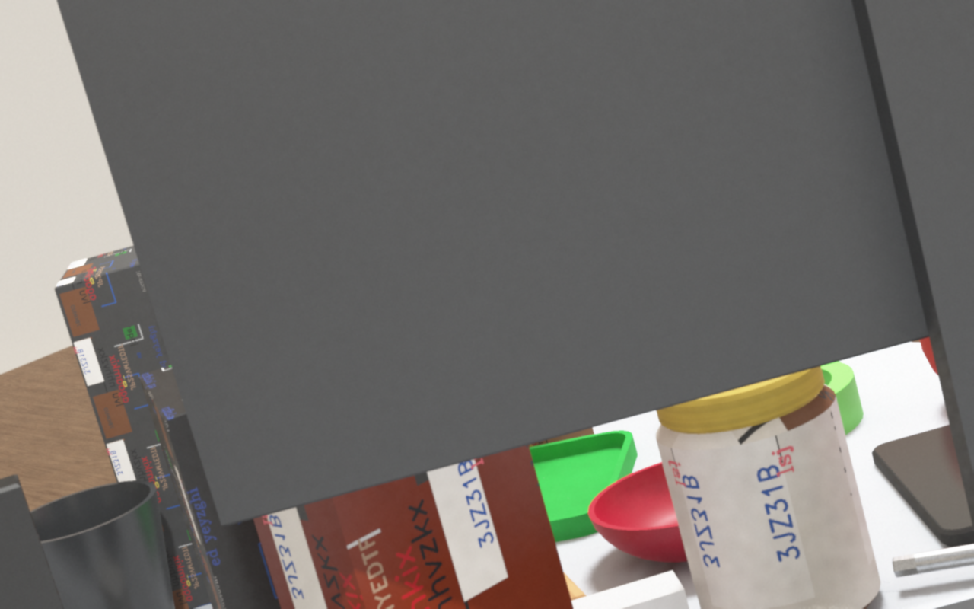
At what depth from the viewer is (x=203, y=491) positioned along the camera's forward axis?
2.881ft

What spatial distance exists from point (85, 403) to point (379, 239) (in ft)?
14.37

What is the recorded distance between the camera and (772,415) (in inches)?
34.12

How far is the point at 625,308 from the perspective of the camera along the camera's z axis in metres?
0.74

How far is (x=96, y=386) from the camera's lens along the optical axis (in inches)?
43.86

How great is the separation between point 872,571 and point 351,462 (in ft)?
0.87

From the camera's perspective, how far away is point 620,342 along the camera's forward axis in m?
0.74

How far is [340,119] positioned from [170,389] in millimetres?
236

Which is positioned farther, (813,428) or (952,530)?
(952,530)

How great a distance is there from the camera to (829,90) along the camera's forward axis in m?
0.73

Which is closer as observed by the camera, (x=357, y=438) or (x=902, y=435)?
(x=357, y=438)

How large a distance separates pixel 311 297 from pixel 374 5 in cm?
10.3

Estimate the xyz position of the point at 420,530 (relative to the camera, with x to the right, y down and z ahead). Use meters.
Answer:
(-0.026, 0.087, 0.812)

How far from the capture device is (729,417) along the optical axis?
0.87 metres

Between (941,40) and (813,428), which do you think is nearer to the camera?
(941,40)

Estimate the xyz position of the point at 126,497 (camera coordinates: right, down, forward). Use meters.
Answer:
(-0.189, 0.101, 1.114)

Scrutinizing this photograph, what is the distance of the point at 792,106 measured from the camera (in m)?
0.73
